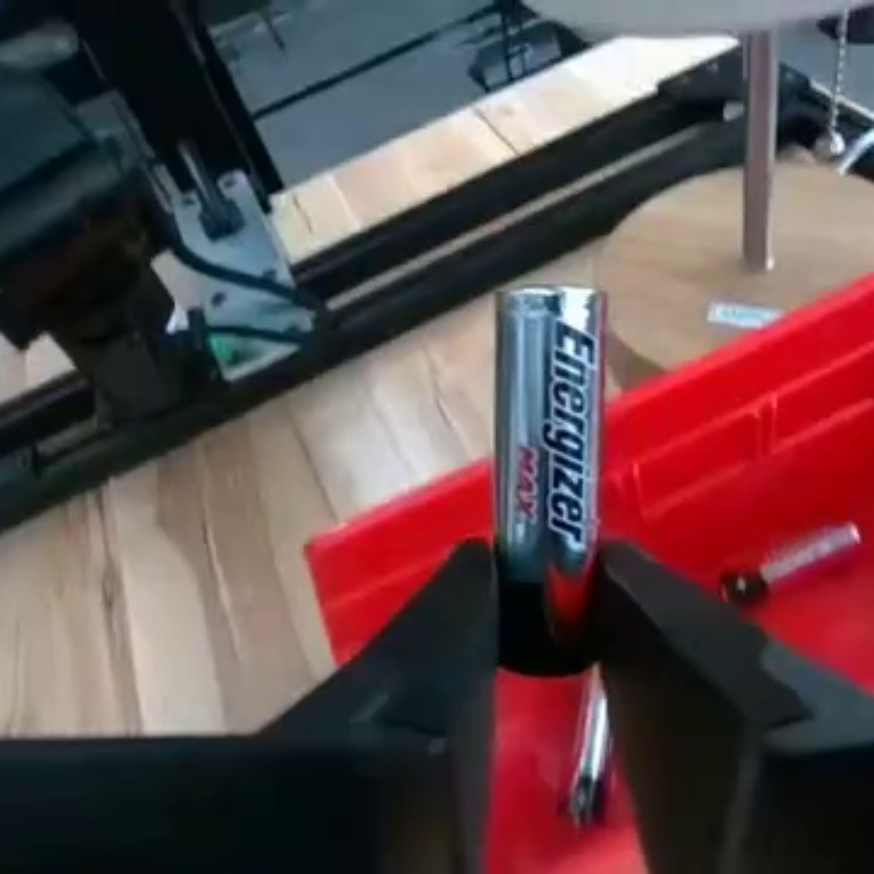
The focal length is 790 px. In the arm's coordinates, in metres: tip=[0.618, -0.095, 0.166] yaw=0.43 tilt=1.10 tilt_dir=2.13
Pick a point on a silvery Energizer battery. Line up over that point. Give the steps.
Silvery Energizer battery: pixel (545, 450)
Where the gripper would land: (562, 577)
Offset right in the image ≈ 0.003 m
Offset up in the image ≈ 0.005 m
Image right, in the arm's axes = (cos(yaw), sin(yaw)) = (cos(0.43), sin(0.43)) = (0.909, 0.417)
Image up, in the arm's axes = (-sin(yaw), cos(yaw)) = (-0.417, 0.909)
Move = offset right * image right + offset up * image up = 0.003 * (0.909, 0.417) + 0.005 * (-0.417, 0.909) = (0.001, 0.006) m
New position = tip + move = (0.618, -0.095) + (0.001, 0.006) = (0.619, -0.089) m
Distance to move = sqrt(0.001^2 + 0.006^2) = 0.006 m
Lined up before moving (within 0.02 m)? 0.006 < 0.02, so yes
